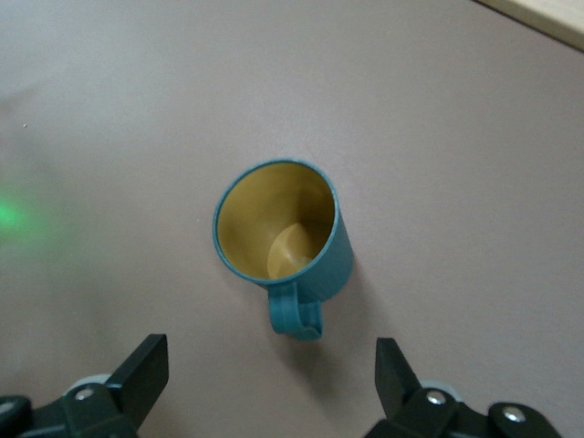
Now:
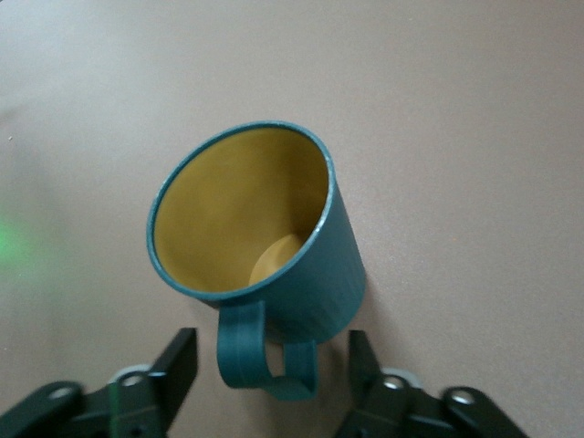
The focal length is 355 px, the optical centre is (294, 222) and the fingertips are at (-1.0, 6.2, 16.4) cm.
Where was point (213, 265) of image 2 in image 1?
[247, 251]
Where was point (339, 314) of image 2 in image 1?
[337, 283]
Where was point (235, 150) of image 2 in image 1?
[263, 175]
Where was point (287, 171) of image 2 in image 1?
[298, 185]
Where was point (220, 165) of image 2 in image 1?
[253, 185]
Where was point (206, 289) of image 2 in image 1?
[259, 276]
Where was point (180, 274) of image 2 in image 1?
[237, 263]
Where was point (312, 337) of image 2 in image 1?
[318, 298]
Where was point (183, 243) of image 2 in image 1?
[232, 238]
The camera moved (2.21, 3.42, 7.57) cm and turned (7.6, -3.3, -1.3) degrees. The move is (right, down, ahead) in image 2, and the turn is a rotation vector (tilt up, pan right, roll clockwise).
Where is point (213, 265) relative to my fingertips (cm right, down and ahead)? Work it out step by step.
Match in image 1: (247, 251)
Lens distortion: small
Corrected for the turn = (247, 251) rotated by (-7.6, 3.3, 1.3) degrees = (266, 298)
Parallax in x = 266 − 213 = 53 px
Pixels from centre = 266 − 294 = -28 px
Depth = (focal length × move right − pixels from centre × move ahead) ÷ parallax = (355 × 2.21 − (-28) × 7.57) ÷ 53 = (784.55 − (-211.96)) ÷ 53 = 996.51 ÷ 53 = 18.8 cm
Right of the camera = (x − centre x) × depth ÷ focal length = (213 − 294) × 18.8 ÷ 355 = -4.3 cm
Down from the camera = (y − centre y) × depth ÷ focal length = (265 − 222) × 18.8 ÷ 355 = 2.3 cm
Offset = (right, down, depth) − fingertips = (-4.3, 2.3, 18.8) − (-1.0, 6.2, 16.4) = (-3.3, -3.9, 2.4) cm
Would closing now pinch that exact spot? no
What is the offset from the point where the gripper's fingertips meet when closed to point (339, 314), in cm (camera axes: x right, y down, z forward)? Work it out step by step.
Match in image 1: (337, 283)
Lens distortion: small
Corrected for the turn = (337, 283) rotated by (-7.6, 3.3, 1.3) degrees = (358, 335)
Parallax in y = 335 − 314 = 21 px
Pixels from centre = 335 − 222 = 113 px
Depth = (focal length × move down − pixels from centre × move ahead) ÷ parallax = (355 × 3.42 − 113 × 7.57) ÷ 21 = (1214.1 − 855.41) ÷ 21 = 358.69 ÷ 21 = 17.1 cm
Right of the camera = (x − centre x) × depth ÷ focal length = (339 − 294) × 17.1 ÷ 355 = 2.2 cm
Down from the camera = (y − centre y) × depth ÷ focal length = (314 − 222) × 17.1 ÷ 355 = 4.4 cm
Offset = (right, down, depth) − fingertips = (2.2, 4.4, 17.1) − (-1.0, 6.2, 16.4) = (3.2, -1.8, 0.7) cm
Would closing now pinch that exact spot? maybe
